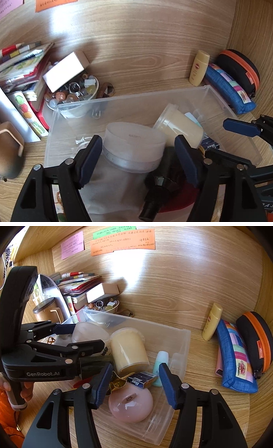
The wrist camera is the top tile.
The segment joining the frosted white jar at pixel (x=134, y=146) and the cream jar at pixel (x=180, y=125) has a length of 8 cm.
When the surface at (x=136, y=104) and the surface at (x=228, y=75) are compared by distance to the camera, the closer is the surface at (x=136, y=104).
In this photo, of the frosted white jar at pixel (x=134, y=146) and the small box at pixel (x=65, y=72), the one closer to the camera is the frosted white jar.
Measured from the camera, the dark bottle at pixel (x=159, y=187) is 10 cm away.
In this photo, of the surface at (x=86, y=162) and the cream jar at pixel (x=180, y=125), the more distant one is the cream jar at pixel (x=180, y=125).
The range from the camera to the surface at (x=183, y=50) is 28 cm.
